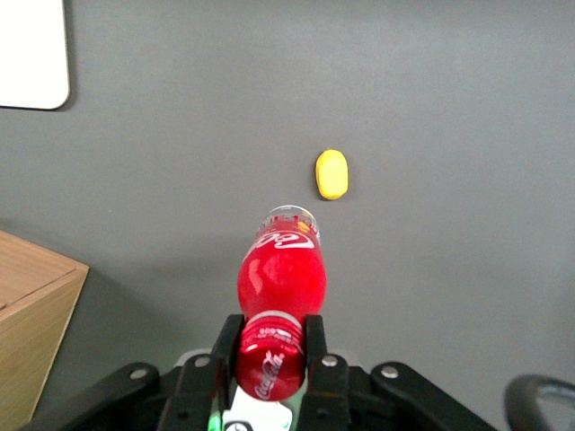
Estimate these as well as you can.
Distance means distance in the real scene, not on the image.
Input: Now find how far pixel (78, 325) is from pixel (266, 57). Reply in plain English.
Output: In the real scene, pixel (266, 57) and pixel (78, 325) are separated by 58.3 centimetres, point to point.
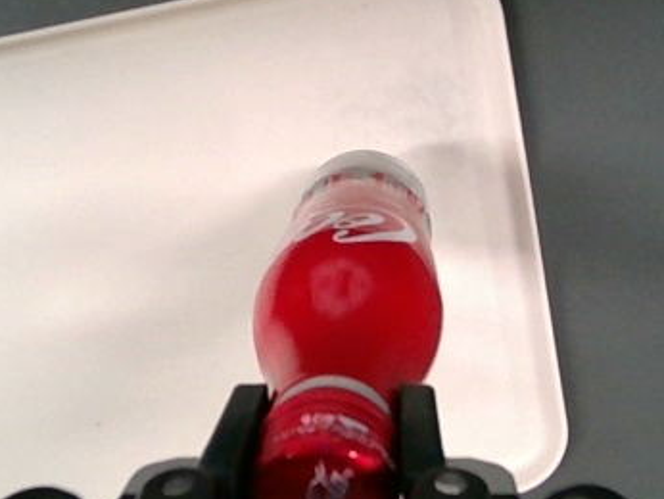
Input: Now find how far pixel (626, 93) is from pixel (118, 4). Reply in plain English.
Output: In the real scene, pixel (118, 4) and pixel (626, 93) are separated by 24.1 centimetres, point to point.
